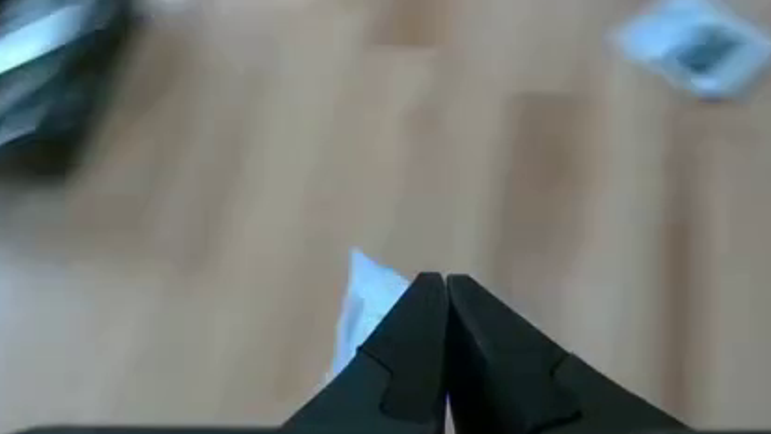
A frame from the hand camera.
Any idea how wide the small white packet located at column 688, row 40 is in inches? 2.5 in
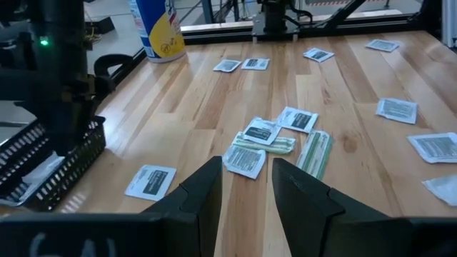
Any idea how wide the plain white packet located at column 262, row 129 is in inches? 2.0 in
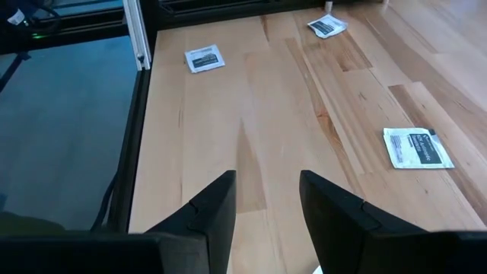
Any idea how wide the white packet located at column 416, row 151 is in inches? 2.3 in
